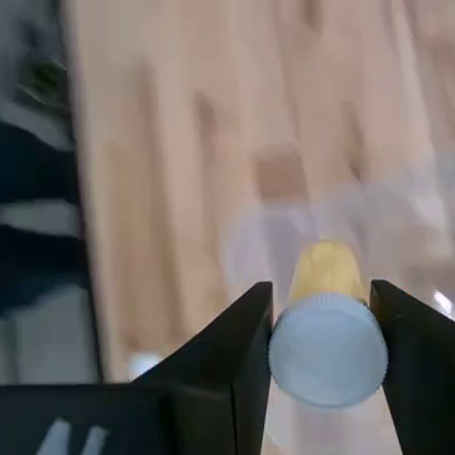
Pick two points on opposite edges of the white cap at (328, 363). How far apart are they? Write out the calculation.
Actual size ≈ 2.4 cm
Opposite edges: (328, 293), (328, 406)
Size in the image = 406 − 293 = 113 px
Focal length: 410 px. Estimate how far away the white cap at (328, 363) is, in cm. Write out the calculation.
Distance from the camera = focal length × actual size / size in the image = 410 × 2.4 / 113 = 8.7 cm
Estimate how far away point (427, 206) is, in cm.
26.6
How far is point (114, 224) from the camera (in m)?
0.38
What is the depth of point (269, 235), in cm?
31.3
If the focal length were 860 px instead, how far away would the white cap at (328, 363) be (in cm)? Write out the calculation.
Distance from the camera = focal length × actual size / size in the image = 860 × 2.4 / 113 = 18.3 cm
